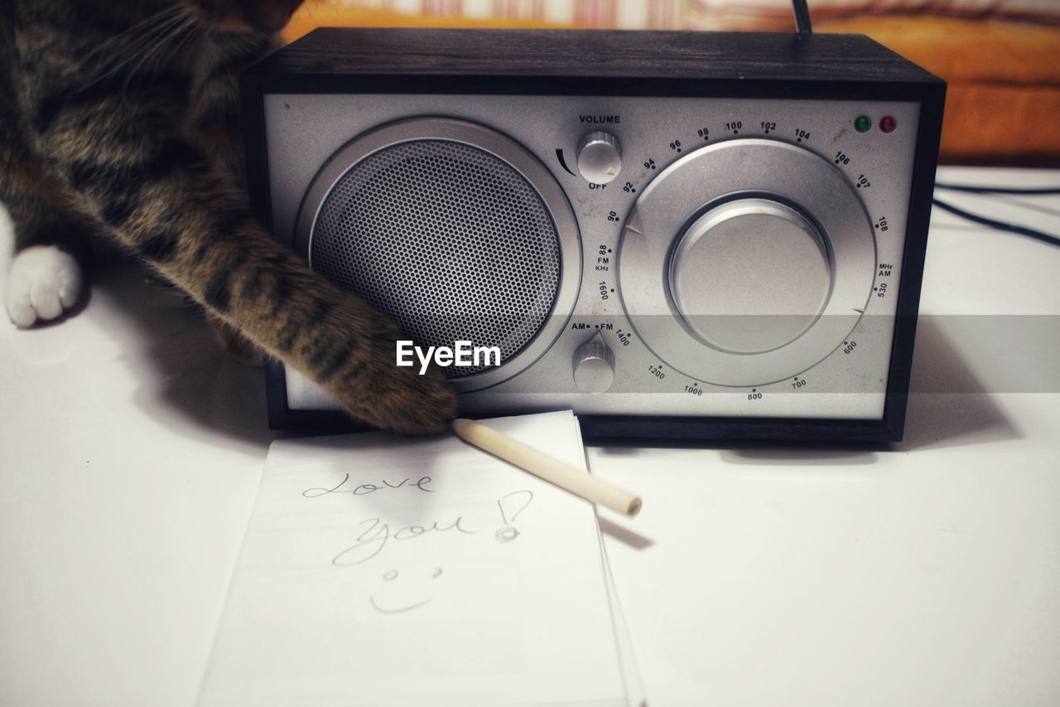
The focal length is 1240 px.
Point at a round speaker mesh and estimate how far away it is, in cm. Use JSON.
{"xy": [443, 245], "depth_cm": 39.1}
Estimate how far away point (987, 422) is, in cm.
42.0
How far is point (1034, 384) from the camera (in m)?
0.44
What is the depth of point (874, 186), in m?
0.38
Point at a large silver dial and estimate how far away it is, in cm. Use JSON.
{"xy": [748, 261], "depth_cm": 37.9}
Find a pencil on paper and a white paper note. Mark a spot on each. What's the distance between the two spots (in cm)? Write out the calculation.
Pencil on paper: pixel (548, 466), depth: about 37.7 cm
White paper note: pixel (416, 581), depth: about 34.4 cm
Gap in the image plane: about 4.7 cm
Depth gap = 37.7 - 34.4 = 3.3 cm
Straight-line distance = sqrt(gap in the image plane^2 + depth gap^2) = sqrt(4.7^2 + 3.3^2) = 5.7 cm
